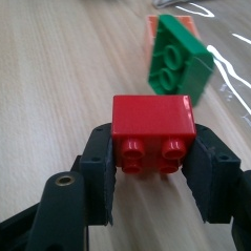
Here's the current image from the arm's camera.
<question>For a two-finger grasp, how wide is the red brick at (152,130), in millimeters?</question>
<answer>29 millimeters</answer>
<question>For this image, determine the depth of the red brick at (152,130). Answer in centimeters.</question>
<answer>7.9 centimeters</answer>
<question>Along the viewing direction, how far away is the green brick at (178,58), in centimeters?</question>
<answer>11.3 centimeters</answer>
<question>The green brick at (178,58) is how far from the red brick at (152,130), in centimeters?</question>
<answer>5.1 centimeters</answer>
